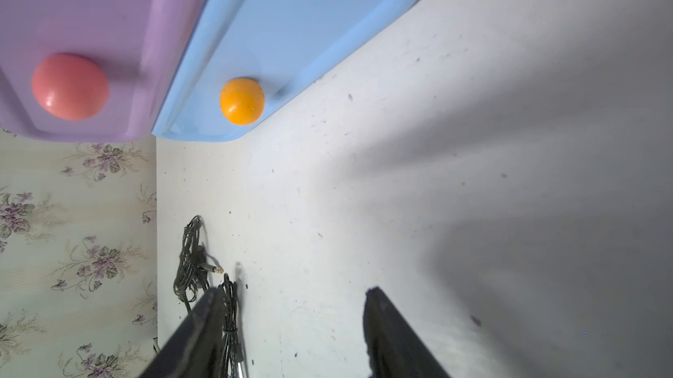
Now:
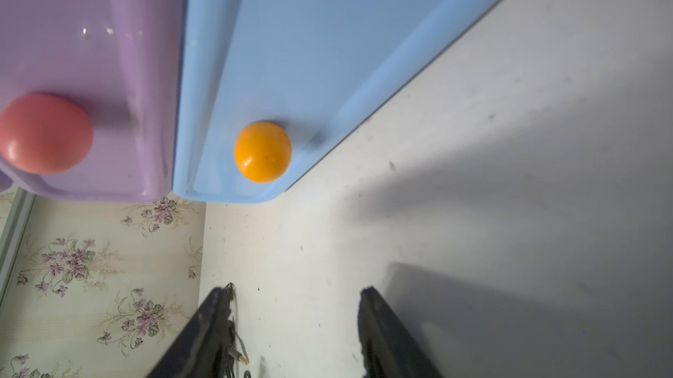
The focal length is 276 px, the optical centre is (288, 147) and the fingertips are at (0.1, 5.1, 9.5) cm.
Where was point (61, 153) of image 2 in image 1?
[88, 102]
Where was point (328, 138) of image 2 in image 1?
[290, 92]
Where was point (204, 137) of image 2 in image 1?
[192, 89]
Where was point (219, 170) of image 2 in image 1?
[197, 115]
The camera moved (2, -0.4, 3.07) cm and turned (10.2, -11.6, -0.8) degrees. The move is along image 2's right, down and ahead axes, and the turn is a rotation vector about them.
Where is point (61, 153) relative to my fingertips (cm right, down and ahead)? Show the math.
In image 1: (88, 102)
Lens distortion: small
Without the rotation = (88, 102) rotated by (-10.2, 11.6, 0.8) degrees = (165, 152)
Parallax in x = 165 - 61 = 104 px
Pixels from centre = 165 - 288 = -123 px
Depth = (focal length * move right - pixels from centre * move ahead) / parallax = (276 * 2 - (-123) * 3.07) / 104 = (552 - (-377.61)) / 104 = 929.61 / 104 = 8.9 cm
Right of the camera = (x - centre x) * depth / focal length = (61 - 288) * 8.9 / 276 = -7.3 cm
Down from the camera = (y - centre y) * depth / focal length = (153 - 147) * 8.9 / 276 = 0.2 cm
From the fingertips = (right, down, depth) - fingertips = (-7.3, 0.2, 8.9) - (0.1, 5.1, 9.5) = (-7.4, -4.9, -0.6) cm
Would closing now pinch that exact spot? no
